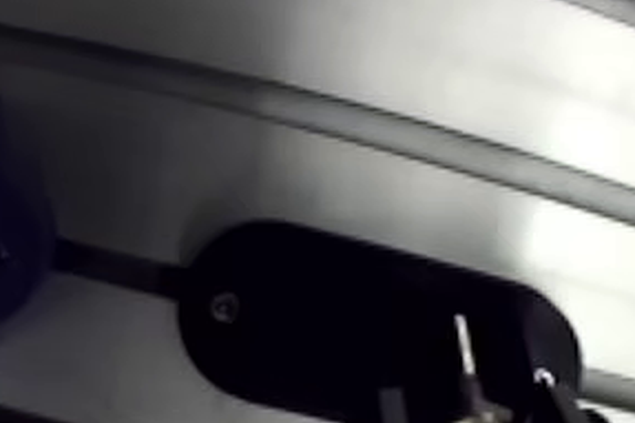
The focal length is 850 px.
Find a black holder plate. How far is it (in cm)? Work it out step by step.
Pixel: (317, 311)
Opposite edges: (182, 290), (532, 378)
Apparent size = sqrt((532 - 182)^2 + (378 - 290)^2) = 361 px
Physical size ≈ 8.6 cm
Distance = focal length * physical size / apparent size = 850 * 8.6 / 361 = 20.2 cm
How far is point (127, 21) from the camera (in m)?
0.191
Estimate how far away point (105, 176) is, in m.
0.203
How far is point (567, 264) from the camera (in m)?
0.213
